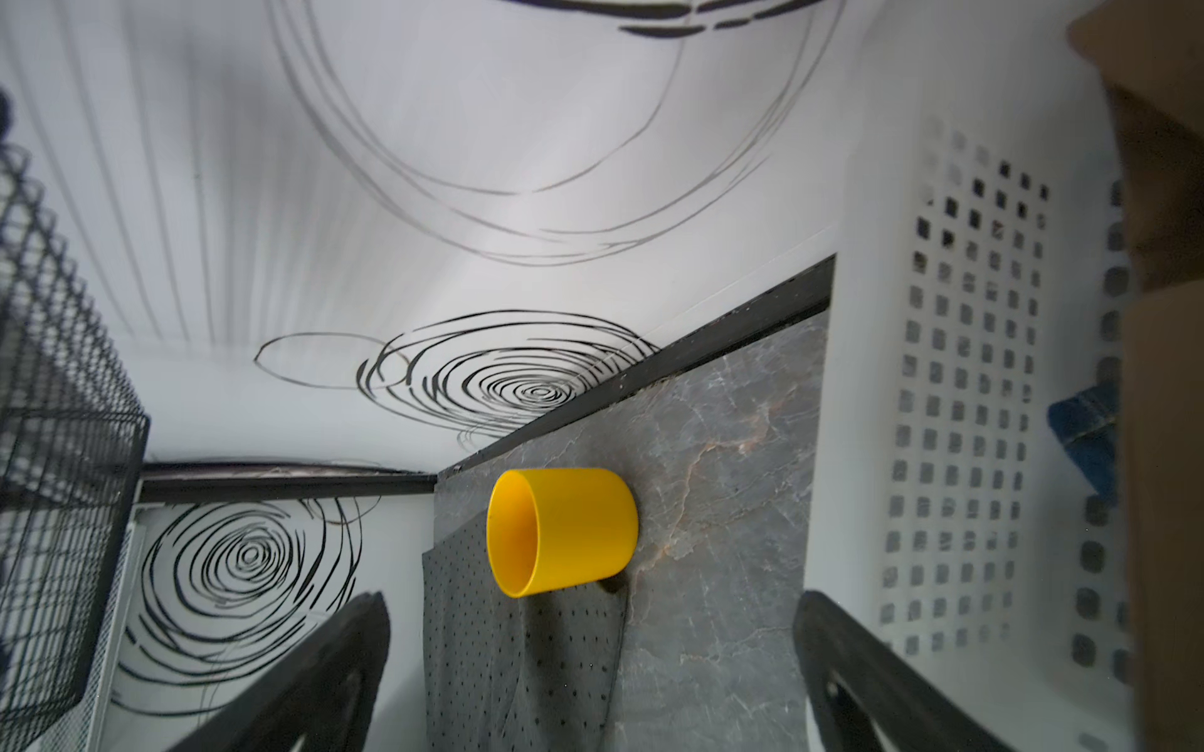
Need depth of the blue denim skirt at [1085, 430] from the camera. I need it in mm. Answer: roughly 154 mm
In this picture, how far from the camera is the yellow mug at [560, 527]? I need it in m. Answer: roughly 0.291 m
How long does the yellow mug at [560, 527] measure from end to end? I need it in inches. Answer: roughly 4.7 in
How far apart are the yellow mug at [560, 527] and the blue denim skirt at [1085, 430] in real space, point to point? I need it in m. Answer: roughly 0.257 m
